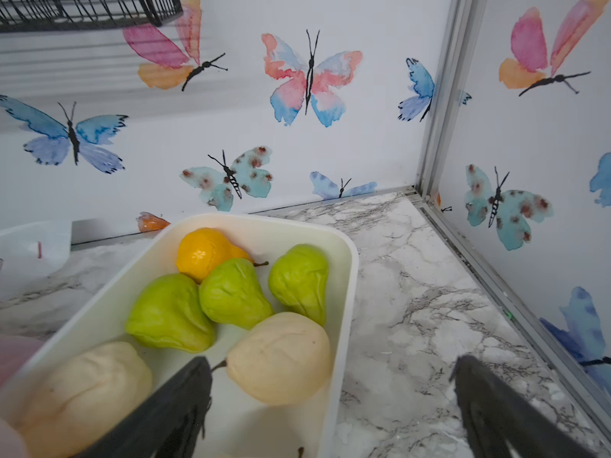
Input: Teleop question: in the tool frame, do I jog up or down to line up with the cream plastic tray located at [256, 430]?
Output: Move the gripper down.
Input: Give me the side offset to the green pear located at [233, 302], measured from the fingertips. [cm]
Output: Close to 10 centimeters left.
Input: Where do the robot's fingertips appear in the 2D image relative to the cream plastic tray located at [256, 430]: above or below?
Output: The robot's fingertips appear above the cream plastic tray located at [256, 430] in the 2D image.
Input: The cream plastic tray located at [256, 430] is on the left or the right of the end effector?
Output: From what I can see, left.
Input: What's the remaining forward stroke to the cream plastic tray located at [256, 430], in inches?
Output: 3 inches.
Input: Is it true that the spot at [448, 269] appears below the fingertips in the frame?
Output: No.
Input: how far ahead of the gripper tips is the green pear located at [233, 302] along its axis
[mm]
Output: The green pear located at [233, 302]: 140 millimeters.
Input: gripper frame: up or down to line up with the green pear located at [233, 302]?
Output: Move down.
